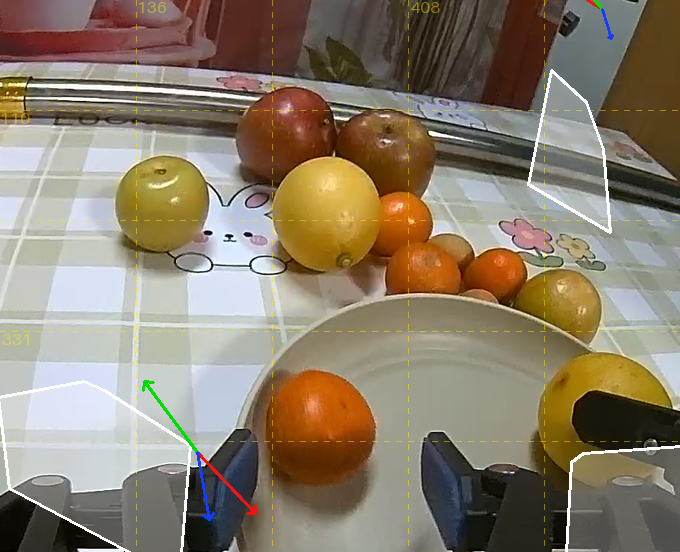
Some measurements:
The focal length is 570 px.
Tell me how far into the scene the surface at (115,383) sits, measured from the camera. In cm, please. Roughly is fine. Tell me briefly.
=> Looks like 20 centimetres.
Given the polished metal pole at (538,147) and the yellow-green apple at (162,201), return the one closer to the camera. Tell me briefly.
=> The yellow-green apple is in front.
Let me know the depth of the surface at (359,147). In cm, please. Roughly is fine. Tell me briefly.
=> Close to 32 centimetres.
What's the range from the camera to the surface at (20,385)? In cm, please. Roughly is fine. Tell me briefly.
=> Somewhere near 19 centimetres.
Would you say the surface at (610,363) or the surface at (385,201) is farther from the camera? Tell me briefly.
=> The surface at (385,201) is farther.
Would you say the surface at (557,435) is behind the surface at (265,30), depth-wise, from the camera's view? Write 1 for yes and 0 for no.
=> 0
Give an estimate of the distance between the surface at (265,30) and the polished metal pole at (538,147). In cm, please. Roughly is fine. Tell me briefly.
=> It comes to 40 centimetres.
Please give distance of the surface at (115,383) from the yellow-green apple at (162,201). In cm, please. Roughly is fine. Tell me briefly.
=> Roughly 9 centimetres.
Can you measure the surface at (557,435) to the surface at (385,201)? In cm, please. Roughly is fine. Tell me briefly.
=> approx 16 centimetres
